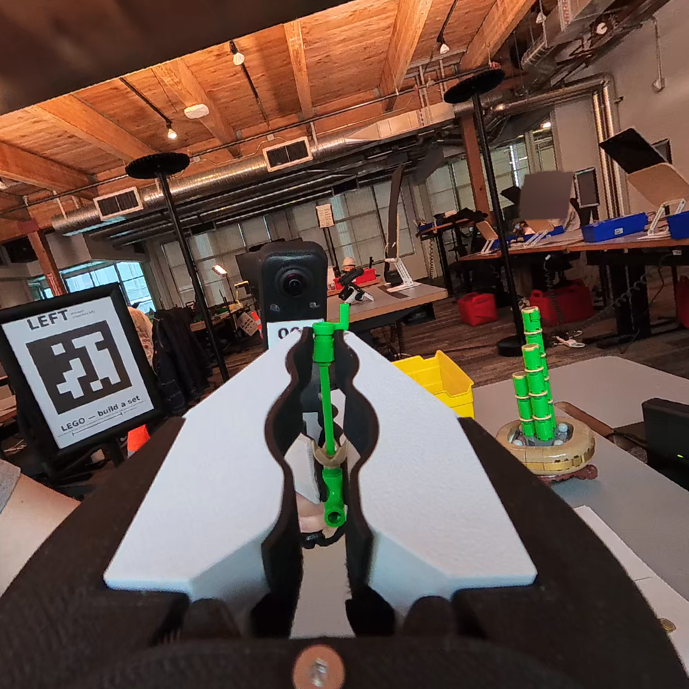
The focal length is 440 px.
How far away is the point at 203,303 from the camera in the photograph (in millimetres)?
2911

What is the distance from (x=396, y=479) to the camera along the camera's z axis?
0.259 ft

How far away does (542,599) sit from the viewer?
0.198 feet

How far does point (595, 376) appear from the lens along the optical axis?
73.8 cm

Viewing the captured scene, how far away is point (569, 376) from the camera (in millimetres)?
767

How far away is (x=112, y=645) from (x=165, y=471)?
0.031 metres

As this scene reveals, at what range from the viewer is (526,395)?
0.466m

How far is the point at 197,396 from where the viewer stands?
3400 mm

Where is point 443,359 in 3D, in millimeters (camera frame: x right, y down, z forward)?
(156, 30, 715)

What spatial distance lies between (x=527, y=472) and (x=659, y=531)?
0.393 metres

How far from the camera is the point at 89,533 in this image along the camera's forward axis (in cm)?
6.7

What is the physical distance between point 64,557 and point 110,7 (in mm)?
3475

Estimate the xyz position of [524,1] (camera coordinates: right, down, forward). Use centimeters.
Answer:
(183.2, -349.6, 485.5)

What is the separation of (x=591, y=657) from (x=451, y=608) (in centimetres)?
1.7

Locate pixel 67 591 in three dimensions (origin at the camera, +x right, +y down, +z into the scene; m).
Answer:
(-0.040, 0.036, 0.059)

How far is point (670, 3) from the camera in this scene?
5425mm
